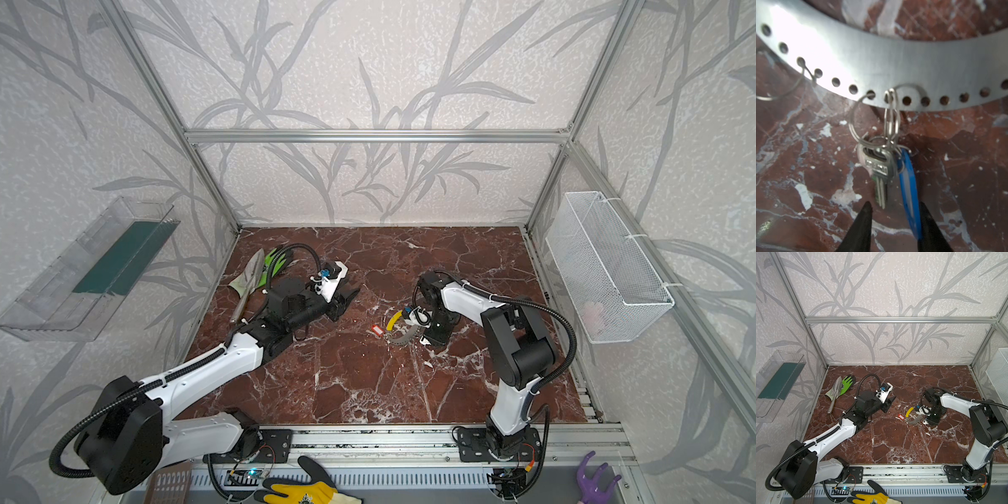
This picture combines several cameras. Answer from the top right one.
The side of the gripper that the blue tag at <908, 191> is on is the right.
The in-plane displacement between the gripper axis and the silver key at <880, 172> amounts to 6 mm to the left and 30 mm up.
